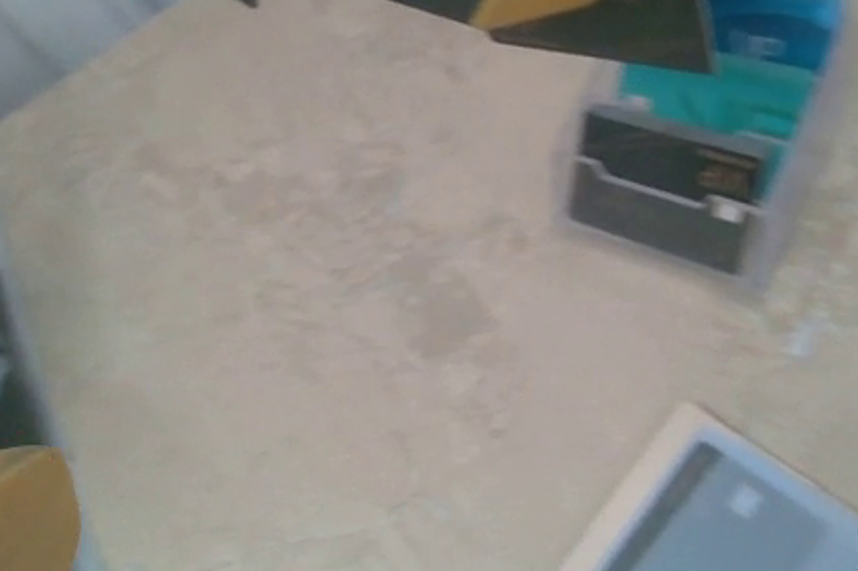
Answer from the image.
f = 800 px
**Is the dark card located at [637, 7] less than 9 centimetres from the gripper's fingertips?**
No.

